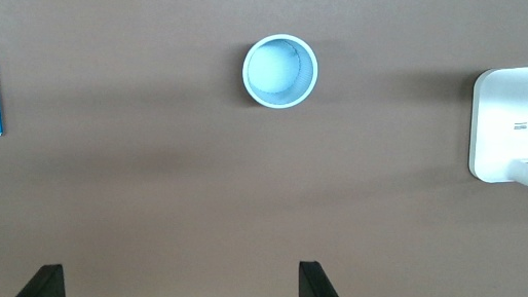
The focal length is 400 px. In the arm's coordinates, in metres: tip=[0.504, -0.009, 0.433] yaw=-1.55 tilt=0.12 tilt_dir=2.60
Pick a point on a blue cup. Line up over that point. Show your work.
Blue cup: pixel (279, 71)
Where the gripper would land: (217, 100)
Error right in the picture ≈ 0.089 m
Error up in the picture ≈ 0.043 m
Picture right, in the arm's axes = (cos(yaw), sin(yaw)) = (cos(-1.55), sin(-1.55)) = (0.021, -1.000)
Picture up, in the arm's axes = (-sin(yaw), cos(yaw)) = (1.000, 0.021)
Move = error right × picture right + error up × picture up = 0.089 × (0.021, -1.000) + 0.043 × (1.000, 0.021) = (0.045, -0.088) m
New position = tip + move = (0.504, -0.009) + (0.045, -0.088) = (0.549, -0.097) m
Length of the move = √(0.045² + (-0.088)²) = 0.099 m
Lined up to begin with (within 0.02 m)? 0.099 ≥ 0.02, so no
